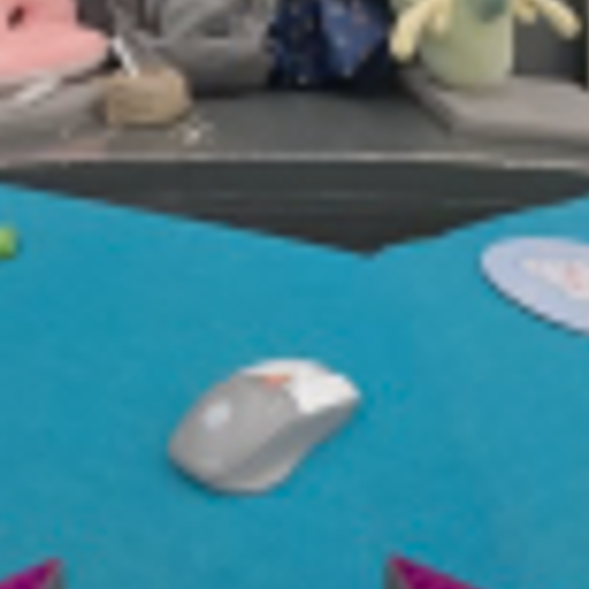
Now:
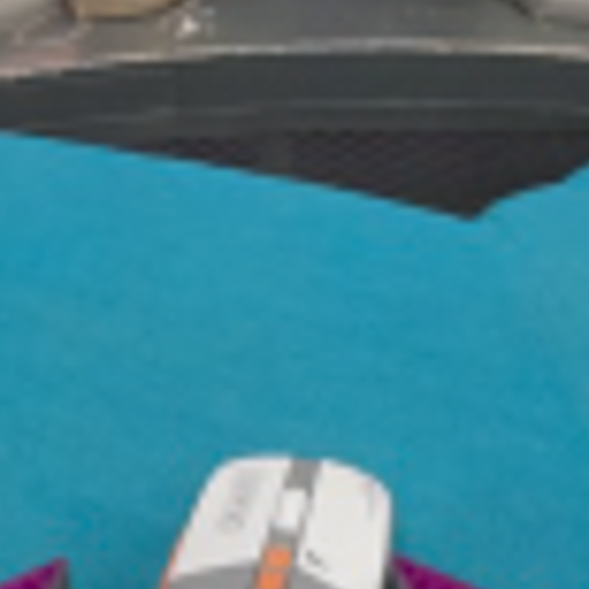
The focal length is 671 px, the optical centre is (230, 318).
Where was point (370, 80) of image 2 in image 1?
[321, 180]
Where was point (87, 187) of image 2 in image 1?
[135, 230]
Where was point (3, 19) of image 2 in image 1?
[52, 117]
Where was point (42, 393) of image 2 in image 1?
[122, 317]
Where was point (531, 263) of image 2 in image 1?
[395, 273]
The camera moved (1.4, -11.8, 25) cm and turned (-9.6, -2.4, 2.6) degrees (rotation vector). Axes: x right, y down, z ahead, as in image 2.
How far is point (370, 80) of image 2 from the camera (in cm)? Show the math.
In image 1: (321, 180)
Lens distortion: too large to triangulate
Depth by eye: about 63.5 cm
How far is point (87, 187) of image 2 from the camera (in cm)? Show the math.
In image 1: (135, 230)
Lens distortion: small
With the camera's turn undone = (135, 230) rotated by (9.6, 2.4, -2.6) degrees = (154, 117)
Parallax in y = 117 - 187 = -70 px
Pixels from centre = 117 - 318 = -201 px
Depth = (focal length * move down - pixels from centre * move ahead) / parallax = (671 * (-11.8) - (-201) * 25) / (-70) = (-7917.8 - (-5025)) / (-70) = -2892.8 / (-70) = 41.3 cm
